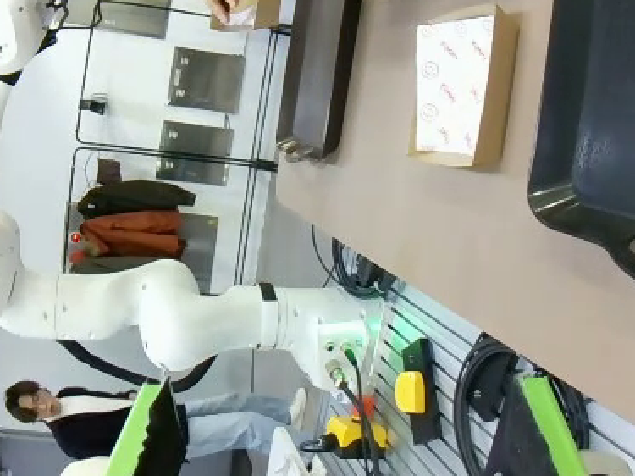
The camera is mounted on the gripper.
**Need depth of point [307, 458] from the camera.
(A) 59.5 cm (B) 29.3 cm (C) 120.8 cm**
(C) 120.8 cm

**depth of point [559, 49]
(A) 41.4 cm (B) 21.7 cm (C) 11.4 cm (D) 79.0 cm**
(A) 41.4 cm

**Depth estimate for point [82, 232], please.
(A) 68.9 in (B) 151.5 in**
(B) 151.5 in

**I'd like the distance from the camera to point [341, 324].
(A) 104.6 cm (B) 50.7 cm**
(A) 104.6 cm

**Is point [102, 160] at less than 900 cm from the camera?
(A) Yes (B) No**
(A) Yes

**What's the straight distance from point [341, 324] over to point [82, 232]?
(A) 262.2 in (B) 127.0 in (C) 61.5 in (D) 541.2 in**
(B) 127.0 in

